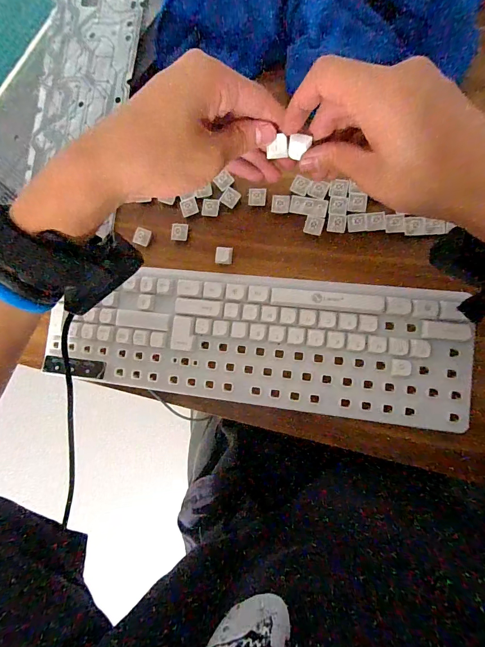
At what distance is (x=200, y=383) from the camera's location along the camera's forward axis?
320mm

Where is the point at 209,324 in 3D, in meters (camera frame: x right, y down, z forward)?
(-0.034, 0.001, 0.322)

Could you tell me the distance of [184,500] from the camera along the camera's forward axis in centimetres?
48.7

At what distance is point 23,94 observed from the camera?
36.2 centimetres

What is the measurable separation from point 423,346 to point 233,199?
235 millimetres

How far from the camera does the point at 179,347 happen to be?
323 millimetres

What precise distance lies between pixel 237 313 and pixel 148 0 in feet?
1.196

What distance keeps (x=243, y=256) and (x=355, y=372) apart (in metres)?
0.162

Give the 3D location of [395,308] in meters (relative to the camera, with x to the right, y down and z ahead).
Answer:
(0.143, -0.014, 0.294)

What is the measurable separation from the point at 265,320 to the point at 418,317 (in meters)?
0.142

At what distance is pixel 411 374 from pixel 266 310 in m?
0.147

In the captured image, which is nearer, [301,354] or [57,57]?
[301,354]

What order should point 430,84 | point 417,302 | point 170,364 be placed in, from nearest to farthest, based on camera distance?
point 430,84, point 417,302, point 170,364

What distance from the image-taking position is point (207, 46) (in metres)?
0.334

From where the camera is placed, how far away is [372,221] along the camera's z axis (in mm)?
303

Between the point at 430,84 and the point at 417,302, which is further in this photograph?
the point at 417,302

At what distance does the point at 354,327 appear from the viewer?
298 mm

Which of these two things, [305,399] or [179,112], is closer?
[179,112]

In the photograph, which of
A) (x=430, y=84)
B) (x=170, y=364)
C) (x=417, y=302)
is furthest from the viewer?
(x=170, y=364)

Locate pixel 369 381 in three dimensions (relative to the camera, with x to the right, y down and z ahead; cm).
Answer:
(11.9, 5.4, 29.5)

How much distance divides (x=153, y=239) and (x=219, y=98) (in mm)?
172

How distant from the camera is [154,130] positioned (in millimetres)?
181

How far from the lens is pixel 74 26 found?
0.356 m
